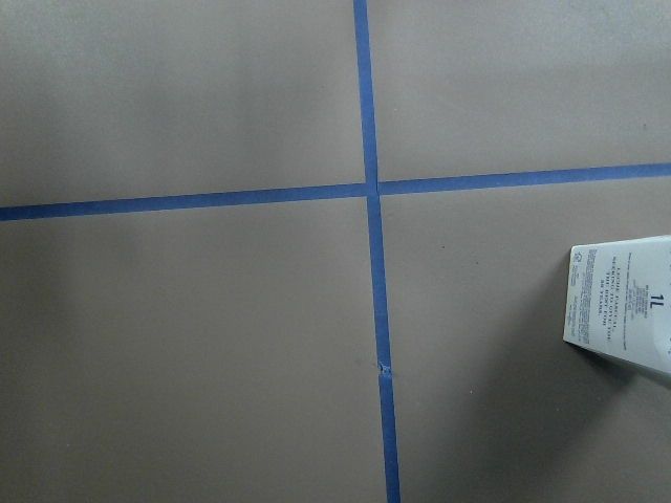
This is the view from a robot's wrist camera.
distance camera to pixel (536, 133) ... 35.8cm
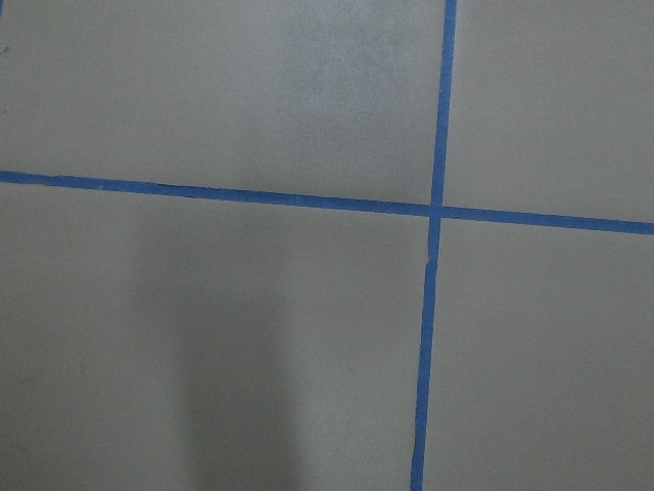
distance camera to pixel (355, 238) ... 40.4cm
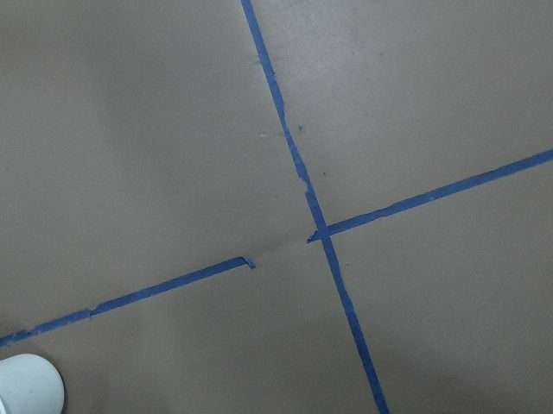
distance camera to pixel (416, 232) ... 39.4cm
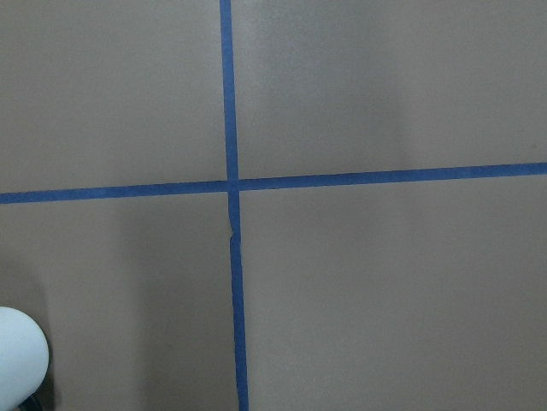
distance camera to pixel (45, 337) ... 35.8cm
